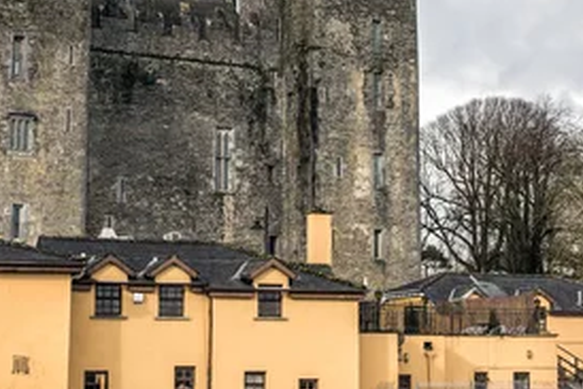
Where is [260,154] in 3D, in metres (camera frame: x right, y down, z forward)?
(-1.13, -1.48, 46.21)

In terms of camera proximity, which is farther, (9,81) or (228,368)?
(9,81)

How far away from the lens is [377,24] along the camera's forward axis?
47.0 meters

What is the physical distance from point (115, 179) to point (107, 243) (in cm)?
1002

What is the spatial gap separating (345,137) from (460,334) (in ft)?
43.4

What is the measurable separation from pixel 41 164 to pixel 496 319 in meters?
15.0

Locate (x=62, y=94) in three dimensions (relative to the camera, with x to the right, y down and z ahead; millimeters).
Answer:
(-7387, -3230, 40758)

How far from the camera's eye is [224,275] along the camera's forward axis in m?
31.1

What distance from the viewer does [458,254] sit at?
6270cm

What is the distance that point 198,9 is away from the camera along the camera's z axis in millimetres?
47091

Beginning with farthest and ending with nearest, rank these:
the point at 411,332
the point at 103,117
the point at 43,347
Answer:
1. the point at 103,117
2. the point at 411,332
3. the point at 43,347

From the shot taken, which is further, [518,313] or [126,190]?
[126,190]

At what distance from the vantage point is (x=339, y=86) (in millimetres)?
45975

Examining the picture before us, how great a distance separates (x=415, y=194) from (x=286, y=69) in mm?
6687

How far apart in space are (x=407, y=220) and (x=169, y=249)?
15240 mm

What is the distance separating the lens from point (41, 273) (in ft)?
89.3

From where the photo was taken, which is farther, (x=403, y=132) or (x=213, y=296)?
(x=403, y=132)

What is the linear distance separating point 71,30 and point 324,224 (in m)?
10.7

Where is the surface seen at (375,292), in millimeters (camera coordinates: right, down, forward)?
(2877, 3340, 43601)

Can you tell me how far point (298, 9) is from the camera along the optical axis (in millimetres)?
46470

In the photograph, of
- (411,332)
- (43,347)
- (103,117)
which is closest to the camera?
(43,347)

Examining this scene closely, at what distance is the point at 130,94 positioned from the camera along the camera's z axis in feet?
145

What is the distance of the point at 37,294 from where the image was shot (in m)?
27.2
